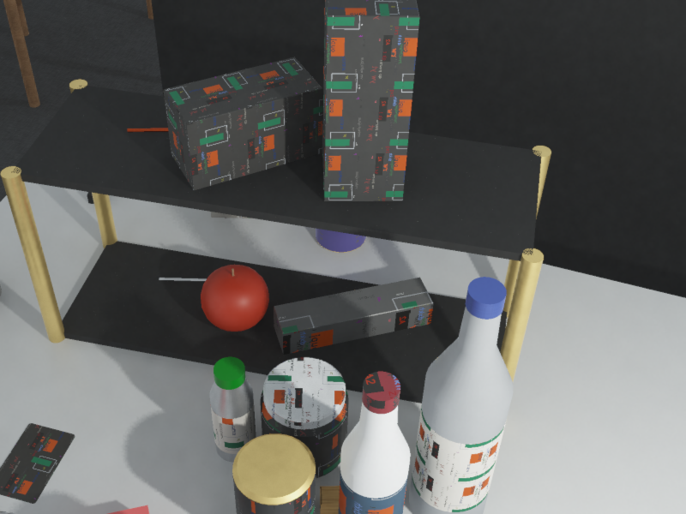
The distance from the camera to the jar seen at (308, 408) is 34.6 in.
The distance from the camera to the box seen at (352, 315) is 40.9 in.
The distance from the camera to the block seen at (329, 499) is 35.2 in.
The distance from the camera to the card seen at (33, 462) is 37.1 in.
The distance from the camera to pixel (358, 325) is 41.2 in.
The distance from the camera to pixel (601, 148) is 56.6 in.
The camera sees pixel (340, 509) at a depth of 33.1 in.
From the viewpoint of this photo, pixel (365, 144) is 32.8 in away.
